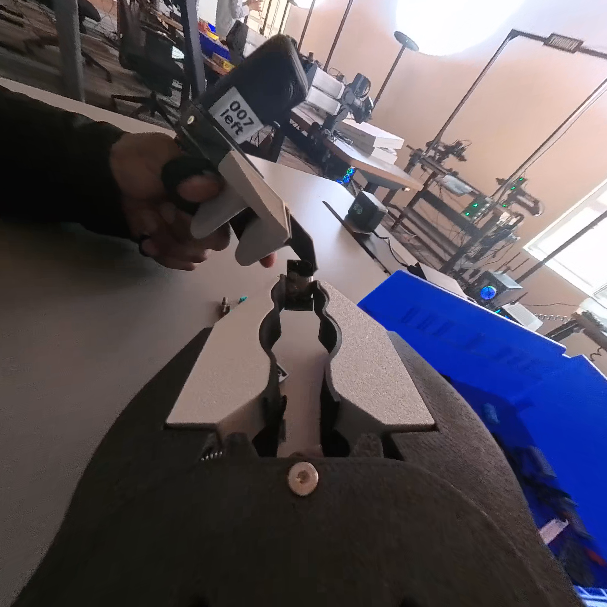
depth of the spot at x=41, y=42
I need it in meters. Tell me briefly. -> Maybe 2.44 metres.
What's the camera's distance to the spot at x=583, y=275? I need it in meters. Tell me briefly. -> It's 2.71 metres away.
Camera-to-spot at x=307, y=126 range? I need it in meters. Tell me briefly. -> It's roughly 1.29 metres from the lens.
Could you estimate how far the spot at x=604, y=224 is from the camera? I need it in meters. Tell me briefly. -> I'd estimate 2.56 metres.
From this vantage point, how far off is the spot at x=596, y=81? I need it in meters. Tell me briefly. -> Its depth is about 2.34 metres.
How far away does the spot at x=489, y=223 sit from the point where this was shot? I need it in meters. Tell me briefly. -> Maybe 2.37 metres.
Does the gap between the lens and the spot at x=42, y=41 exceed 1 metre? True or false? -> True.
